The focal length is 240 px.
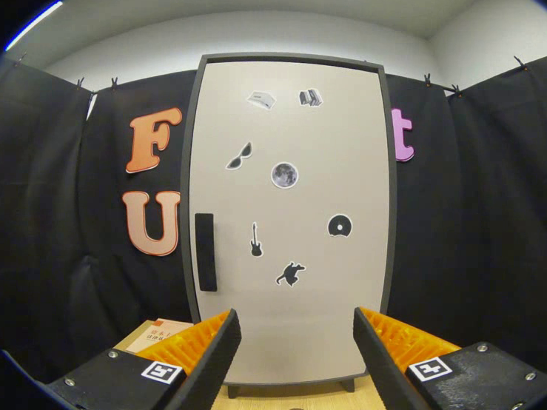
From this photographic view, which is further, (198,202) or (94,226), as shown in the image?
(94,226)

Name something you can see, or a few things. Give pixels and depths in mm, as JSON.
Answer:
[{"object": "cardboard box", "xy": [157, 334], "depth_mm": 573}, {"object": "shoe cabinet", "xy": [289, 225], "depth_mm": 390}, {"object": "black handle", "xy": [205, 251], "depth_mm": 365}]

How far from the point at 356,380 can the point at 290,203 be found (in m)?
0.60

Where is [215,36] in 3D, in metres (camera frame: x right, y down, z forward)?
(-0.375, -1.148, 1.075)

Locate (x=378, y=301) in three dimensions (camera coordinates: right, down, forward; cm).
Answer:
(19.3, 20.8, 39.0)

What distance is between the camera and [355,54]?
1.06 metres

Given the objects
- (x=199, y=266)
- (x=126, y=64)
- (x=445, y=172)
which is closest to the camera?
(x=199, y=266)

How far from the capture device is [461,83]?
803 mm

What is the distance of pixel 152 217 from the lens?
0.96 meters

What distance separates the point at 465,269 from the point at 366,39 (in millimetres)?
1545

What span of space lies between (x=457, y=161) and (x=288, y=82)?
91.4 centimetres

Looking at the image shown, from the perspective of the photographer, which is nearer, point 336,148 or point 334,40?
point 336,148

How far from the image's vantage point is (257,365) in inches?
15.30

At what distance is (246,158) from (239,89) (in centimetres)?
15.3

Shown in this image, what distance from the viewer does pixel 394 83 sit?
91.6 centimetres

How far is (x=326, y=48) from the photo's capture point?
106.9 centimetres

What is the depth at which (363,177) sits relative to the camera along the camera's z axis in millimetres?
391

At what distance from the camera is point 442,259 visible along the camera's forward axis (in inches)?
35.44
